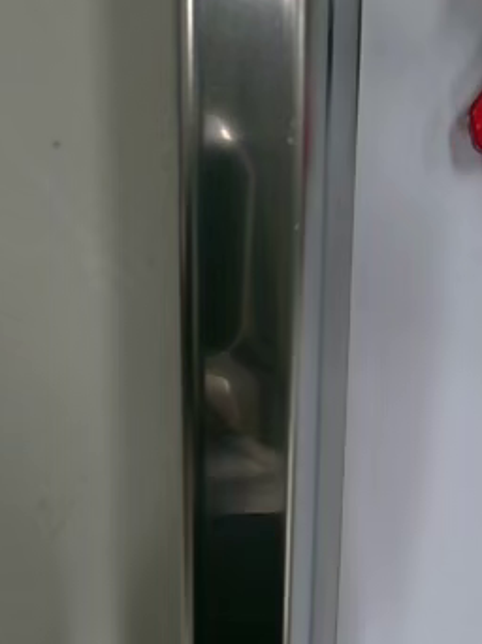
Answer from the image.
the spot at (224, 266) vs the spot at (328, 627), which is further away The farther one is the spot at (328, 627).
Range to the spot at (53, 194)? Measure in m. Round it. The spot at (53, 194) sits about 0.10 m away.
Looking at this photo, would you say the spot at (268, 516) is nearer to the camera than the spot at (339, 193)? Yes.
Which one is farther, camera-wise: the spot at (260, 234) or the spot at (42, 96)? The spot at (42, 96), by depth.
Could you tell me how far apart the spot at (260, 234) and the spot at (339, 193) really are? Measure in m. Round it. Roughly 0.03 m in a straight line.
